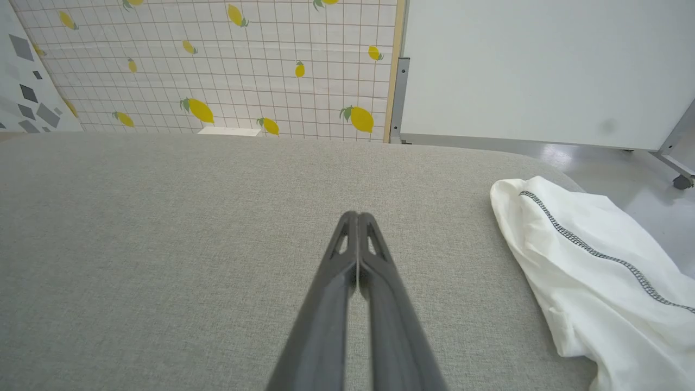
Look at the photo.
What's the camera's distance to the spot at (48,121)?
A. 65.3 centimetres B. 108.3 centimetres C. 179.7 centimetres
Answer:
B
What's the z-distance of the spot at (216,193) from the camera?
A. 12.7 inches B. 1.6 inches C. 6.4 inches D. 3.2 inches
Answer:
A
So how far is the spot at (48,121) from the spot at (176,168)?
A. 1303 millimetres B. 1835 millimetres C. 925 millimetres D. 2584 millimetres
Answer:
A
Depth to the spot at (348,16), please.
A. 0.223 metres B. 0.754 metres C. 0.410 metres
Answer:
B
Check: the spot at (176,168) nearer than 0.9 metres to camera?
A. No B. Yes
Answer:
B
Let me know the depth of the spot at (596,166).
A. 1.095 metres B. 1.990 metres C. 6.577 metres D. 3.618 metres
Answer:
A
